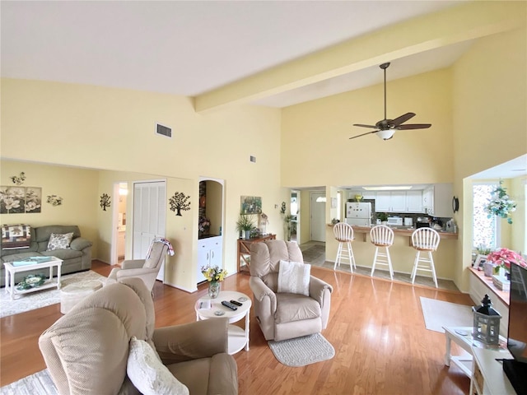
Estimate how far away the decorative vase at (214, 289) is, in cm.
251.8
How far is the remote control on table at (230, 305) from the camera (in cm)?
235.0
